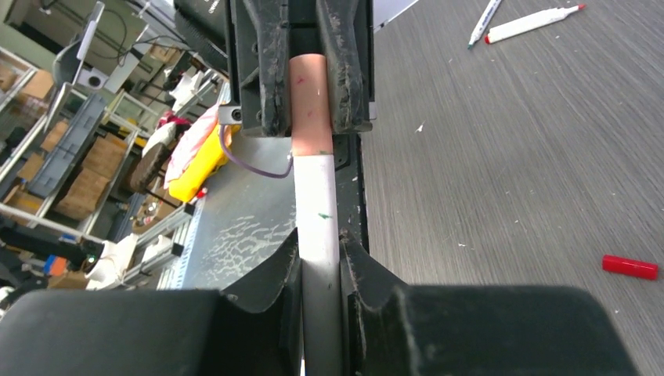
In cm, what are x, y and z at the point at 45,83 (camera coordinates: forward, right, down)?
(345.3, -291.8, -112.2)

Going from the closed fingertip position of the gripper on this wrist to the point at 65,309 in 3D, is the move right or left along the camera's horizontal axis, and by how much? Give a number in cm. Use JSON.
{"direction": "left", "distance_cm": 2.3}

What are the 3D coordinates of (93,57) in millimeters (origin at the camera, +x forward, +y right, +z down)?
(758, -530, -305)

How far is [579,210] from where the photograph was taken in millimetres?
296

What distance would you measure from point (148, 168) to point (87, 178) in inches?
78.04

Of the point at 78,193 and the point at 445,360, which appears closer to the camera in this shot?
the point at 445,360

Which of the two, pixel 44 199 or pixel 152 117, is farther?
pixel 152 117

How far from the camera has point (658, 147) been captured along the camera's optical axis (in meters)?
0.280

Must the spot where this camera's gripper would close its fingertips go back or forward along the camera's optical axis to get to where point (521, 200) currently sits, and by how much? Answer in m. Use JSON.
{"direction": "forward", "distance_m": 0.186}

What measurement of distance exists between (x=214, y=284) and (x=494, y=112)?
54.7cm

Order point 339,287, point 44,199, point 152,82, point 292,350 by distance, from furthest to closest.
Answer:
point 152,82, point 44,199, point 339,287, point 292,350

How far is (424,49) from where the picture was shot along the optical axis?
0.557 m

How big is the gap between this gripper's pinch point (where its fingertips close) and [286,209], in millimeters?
451

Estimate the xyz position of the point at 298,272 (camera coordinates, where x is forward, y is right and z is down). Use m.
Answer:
(0.099, -0.008, 0.023)

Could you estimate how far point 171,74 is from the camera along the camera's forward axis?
1401mm

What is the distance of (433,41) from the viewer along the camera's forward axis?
1.808 ft

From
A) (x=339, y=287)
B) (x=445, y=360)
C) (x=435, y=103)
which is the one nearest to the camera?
(x=445, y=360)

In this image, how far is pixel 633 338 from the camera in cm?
23.7

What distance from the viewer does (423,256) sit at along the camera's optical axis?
0.378m

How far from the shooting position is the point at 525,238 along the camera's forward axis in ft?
1.035

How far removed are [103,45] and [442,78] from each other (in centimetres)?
71.8

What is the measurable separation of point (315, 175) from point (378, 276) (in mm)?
36

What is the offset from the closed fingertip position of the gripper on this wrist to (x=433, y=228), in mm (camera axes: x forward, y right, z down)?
(237, 124, 23)

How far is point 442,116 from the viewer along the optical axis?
1.504 feet

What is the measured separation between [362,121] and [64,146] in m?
4.254

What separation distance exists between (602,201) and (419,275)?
0.180 metres

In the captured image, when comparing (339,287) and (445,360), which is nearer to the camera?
(445,360)
